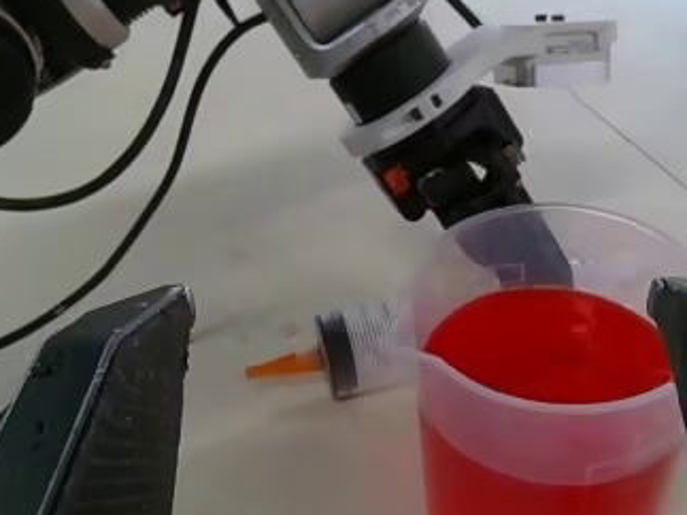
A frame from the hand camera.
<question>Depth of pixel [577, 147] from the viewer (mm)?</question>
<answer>524</answer>
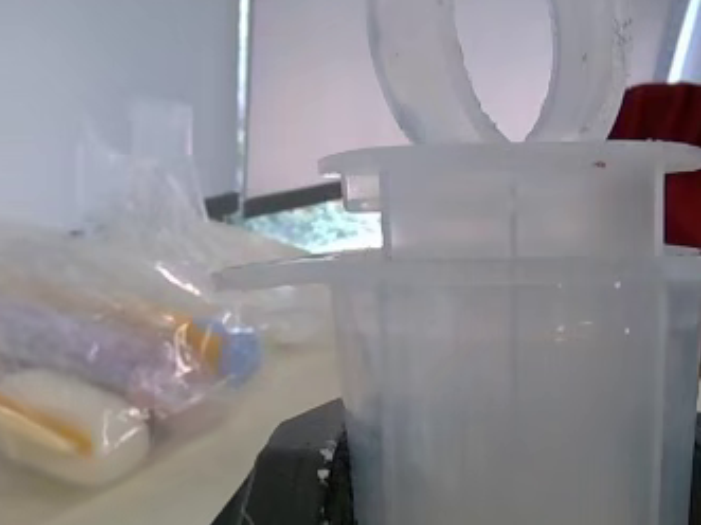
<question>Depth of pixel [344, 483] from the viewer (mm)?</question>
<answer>82</answer>
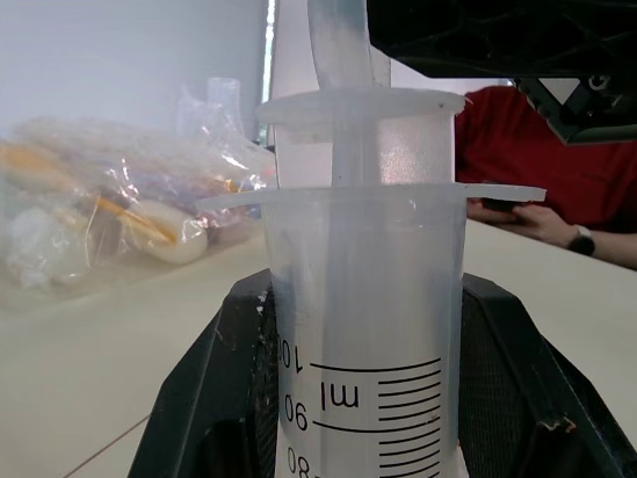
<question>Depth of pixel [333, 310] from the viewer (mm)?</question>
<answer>77</answer>
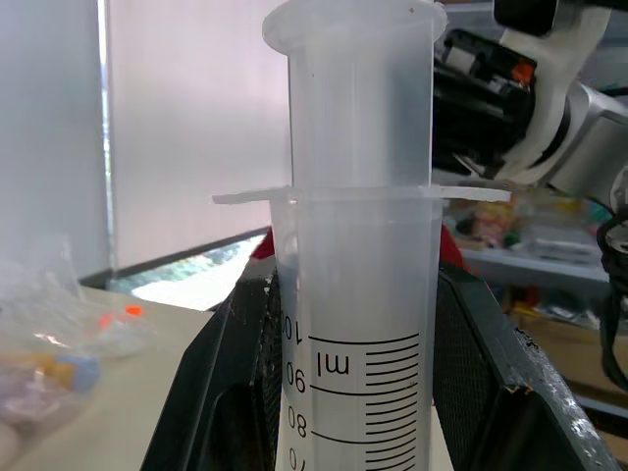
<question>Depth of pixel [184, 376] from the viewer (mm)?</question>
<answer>62</answer>
